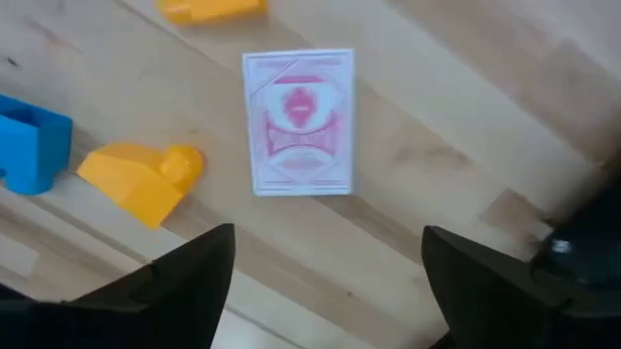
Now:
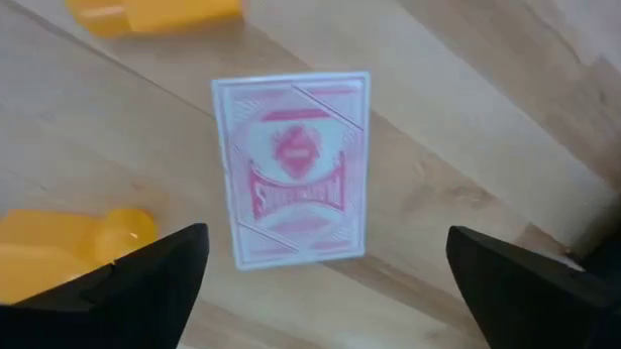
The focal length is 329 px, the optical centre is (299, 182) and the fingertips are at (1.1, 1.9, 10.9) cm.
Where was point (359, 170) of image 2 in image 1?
[346, 124]
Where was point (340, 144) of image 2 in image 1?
[332, 103]
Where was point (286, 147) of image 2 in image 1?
[291, 103]
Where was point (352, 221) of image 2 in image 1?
[342, 165]
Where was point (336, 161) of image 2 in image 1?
[328, 116]
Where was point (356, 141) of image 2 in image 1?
[344, 101]
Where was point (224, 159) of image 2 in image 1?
[248, 110]
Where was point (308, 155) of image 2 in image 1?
[308, 110]
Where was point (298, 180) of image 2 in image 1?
[300, 128]
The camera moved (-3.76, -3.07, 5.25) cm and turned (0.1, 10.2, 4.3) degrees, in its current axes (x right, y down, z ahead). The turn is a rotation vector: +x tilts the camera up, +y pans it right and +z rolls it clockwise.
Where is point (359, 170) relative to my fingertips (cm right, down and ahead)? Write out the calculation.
Match in image 1: (346, 124)
Lens distortion: small
Without the rotation = (346, 124) rotated by (-0.1, -10.2, -4.3) degrees = (283, 124)
Disparity in x = 283 − 359 = -76 px
Pixels from centre = 283 − 299 = -16 px
Depth = (focal length × move right − pixels from centre × move ahead) ÷ disparity = (329 × (-3.76) − (-16) × 5.25) ÷ (-76) = (-1237.04 − (-84)) ÷ (-76) = -1153.04 ÷ (-76) = 15.2 cm
Right of the camera = (x − centre x) × depth ÷ focal length = (359 − 299) × 15.2 ÷ 329 = 2.8 cm
Down from the camera = (y − centre y) × depth ÷ focal length = (170 − 182) × 15.2 ÷ 329 = -0.6 cm
From the fingertips = (right, down, depth) − fingertips = (2.8, -0.6, 15.2) − (1.1, 1.9, 10.9) = (1.7, -2.5, 4.3) cm
Would closing now pinch that exact spot? no
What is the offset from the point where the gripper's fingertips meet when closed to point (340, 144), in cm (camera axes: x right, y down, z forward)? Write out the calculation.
Match in image 1: (332, 103)
Lens distortion: small
Without the rotation = (332, 103) rotated by (-0.1, -10.2, -4.3) degrees = (267, 104)
Disparity in x = 267 − 340 = -73 px
Pixels from centre = 267 − 299 = -32 px
Depth = (focal length × move right − pixels from centre × move ahead) ÷ disparity = (329 × (-3.76) − (-32) × 5.25) ÷ (-73) = (-1237.04 − (-168)) ÷ (-73) = -1069.04 ÷ (-73) = 14.6 cm
Right of the camera = (x − centre x) × depth ÷ focal length = (340 − 299) × 14.6 ÷ 329 = 1.8 cm
Down from the camera = (y − centre y) × depth ÷ focal length = (144 − 182) × 14.6 ÷ 329 = -1.7 cm
From the fingertips = (right, down, depth) − fingertips = (1.8, -1.7, 14.6) − (1.1, 1.9, 10.9) = (0.7, -3.6, 3.7) cm
Would closing now pinch that exact spot? no
